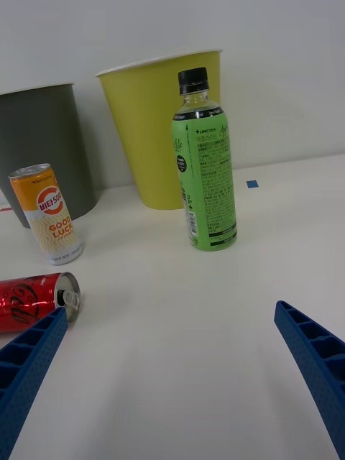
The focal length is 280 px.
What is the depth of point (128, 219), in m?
0.497
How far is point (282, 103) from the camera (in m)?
0.565
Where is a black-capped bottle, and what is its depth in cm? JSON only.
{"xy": [205, 172], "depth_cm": 30.8}
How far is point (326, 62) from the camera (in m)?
0.525
